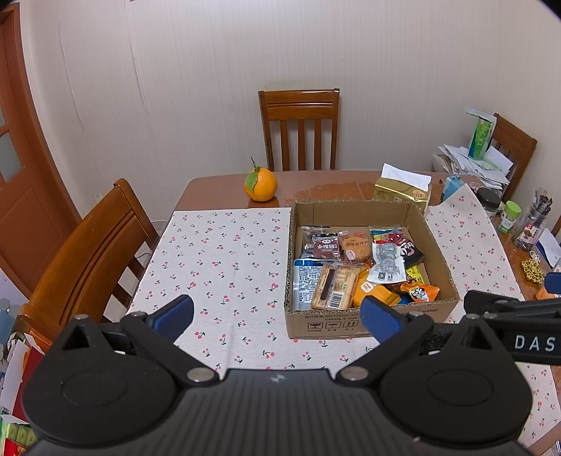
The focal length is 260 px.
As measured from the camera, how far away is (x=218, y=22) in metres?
0.903

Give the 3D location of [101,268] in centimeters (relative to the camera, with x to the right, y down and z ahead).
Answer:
(-36.7, 6.8, 45.2)

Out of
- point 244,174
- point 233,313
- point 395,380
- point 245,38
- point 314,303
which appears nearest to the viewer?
point 395,380

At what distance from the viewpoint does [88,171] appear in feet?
4.717

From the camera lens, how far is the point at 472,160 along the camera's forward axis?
1002 millimetres

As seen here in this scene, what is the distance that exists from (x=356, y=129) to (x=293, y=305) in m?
1.158

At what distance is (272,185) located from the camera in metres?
0.610

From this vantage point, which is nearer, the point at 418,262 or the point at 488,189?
the point at 418,262

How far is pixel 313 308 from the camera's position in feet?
1.195

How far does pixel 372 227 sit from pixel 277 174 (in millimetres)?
332

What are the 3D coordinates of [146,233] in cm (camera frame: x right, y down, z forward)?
(-32.3, -0.4, 58.7)

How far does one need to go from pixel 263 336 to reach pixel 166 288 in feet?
0.685

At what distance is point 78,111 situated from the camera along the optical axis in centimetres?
113.7

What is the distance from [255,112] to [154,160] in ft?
2.215

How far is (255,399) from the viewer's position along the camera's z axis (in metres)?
0.051

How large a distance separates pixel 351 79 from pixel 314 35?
28.3 cm

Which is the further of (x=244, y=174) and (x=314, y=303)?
(x=244, y=174)

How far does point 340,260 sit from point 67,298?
50.0 centimetres

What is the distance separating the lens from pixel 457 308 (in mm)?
364

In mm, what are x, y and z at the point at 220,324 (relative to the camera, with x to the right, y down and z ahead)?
(-90, 141, 391)

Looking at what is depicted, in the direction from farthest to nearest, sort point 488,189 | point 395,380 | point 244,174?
point 244,174, point 488,189, point 395,380

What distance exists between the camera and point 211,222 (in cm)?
58.5

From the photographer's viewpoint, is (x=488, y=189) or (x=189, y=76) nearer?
(x=488, y=189)
